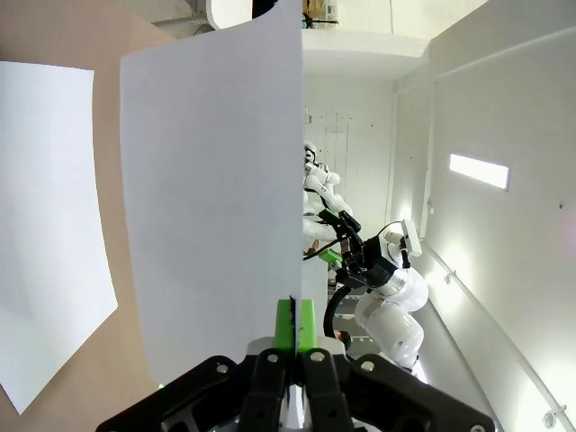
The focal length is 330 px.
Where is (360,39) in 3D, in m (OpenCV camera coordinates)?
(0.993, -2.411, 3.849)

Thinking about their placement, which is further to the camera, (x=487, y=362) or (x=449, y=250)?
(x=449, y=250)

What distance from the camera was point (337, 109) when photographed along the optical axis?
15.532 feet

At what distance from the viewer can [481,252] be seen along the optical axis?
97.50 inches

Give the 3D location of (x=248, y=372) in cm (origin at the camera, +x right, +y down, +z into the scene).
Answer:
(-1.2, 5.1, 9.9)

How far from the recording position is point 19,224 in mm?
213

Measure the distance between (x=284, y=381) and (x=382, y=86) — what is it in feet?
16.93

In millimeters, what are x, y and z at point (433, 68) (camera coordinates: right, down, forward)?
(1762, -1795, 3350)

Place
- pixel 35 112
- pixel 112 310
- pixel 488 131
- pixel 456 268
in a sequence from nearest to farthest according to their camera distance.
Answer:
pixel 35 112 < pixel 112 310 < pixel 488 131 < pixel 456 268

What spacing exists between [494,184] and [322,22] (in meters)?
3.17

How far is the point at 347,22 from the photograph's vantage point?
384.3 cm

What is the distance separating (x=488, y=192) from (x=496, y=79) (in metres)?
0.96

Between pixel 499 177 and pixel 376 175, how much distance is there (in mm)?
2771

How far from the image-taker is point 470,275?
2.63 metres

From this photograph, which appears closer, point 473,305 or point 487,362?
point 487,362

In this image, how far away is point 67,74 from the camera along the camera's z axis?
0.25 m

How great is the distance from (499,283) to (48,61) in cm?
278.7

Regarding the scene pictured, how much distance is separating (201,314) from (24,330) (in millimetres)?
189

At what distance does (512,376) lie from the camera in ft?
5.73

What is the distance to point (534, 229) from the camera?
69.31 inches

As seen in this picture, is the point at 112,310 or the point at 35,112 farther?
the point at 112,310

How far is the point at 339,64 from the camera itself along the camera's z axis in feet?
14.11

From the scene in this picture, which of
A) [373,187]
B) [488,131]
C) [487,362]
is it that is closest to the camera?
[487,362]
